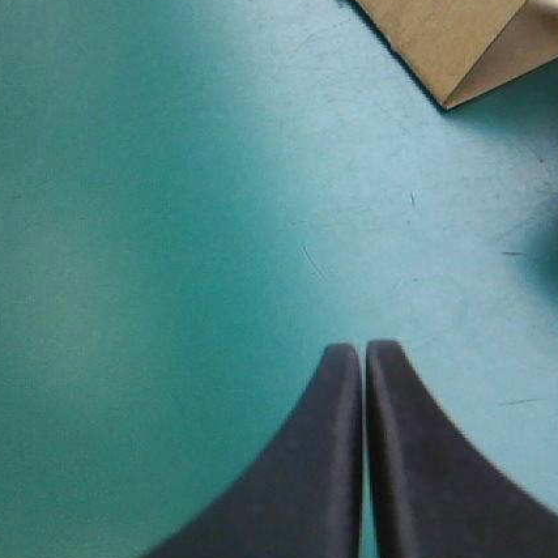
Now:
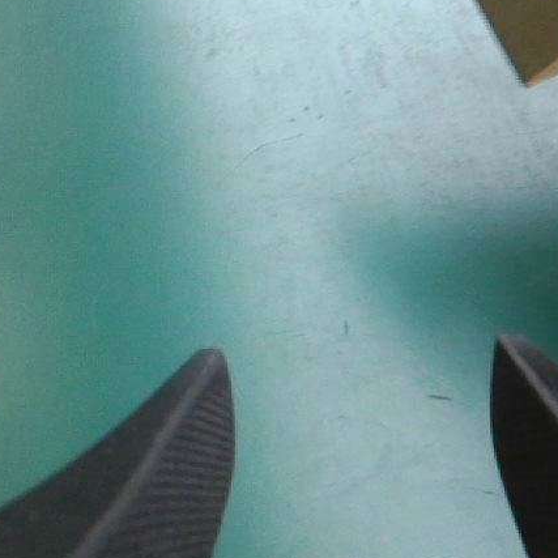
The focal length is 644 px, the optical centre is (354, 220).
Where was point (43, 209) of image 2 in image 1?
[111, 120]
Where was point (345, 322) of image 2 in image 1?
[410, 193]
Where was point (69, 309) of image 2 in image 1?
[147, 206]
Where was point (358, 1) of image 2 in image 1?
out of view
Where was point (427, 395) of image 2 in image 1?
[499, 252]
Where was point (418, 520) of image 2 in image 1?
[500, 365]
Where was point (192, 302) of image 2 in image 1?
[260, 189]
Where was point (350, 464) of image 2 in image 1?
[428, 320]
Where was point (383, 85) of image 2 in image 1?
out of view
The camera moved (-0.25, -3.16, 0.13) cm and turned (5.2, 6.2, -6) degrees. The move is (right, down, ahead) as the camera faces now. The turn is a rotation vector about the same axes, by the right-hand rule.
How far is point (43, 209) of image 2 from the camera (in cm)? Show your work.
Match in image 1: (111, 120)
Lens distortion: small
Corrected for the turn = (111, 120) rotated by (-5.2, -6.2, 6) degrees = (41, 146)
Disparity in y = 146 - 209 = -63 px
Pixels from centre = 146 - 220 = -74 px
Depth = (focal length · move down - pixels from centre · move ahead) / disparity = (644 · (-3.16) - (-74) · 0.13) / (-63) = (-2035.04 - (-9.62)) / (-63) = -2025.42 / (-63) = 32.1 cm
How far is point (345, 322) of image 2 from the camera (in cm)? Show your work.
Match in image 1: (410, 193)
Lens distortion: small
Corrected for the turn = (410, 193) rotated by (-5.2, -6.2, 6) degrees = (340, 254)
Disparity in y = 254 - 322 = -68 px
Pixels from centre = 254 - 220 = 34 px
Depth = (focal length · move down - pixels from centre · move ahead) / disparity = (644 · (-3.16) - 34 · 0.13) / (-68) = (-2035.04 - 4.42) / (-68) = -2039.46 / (-68) = 30.0 cm
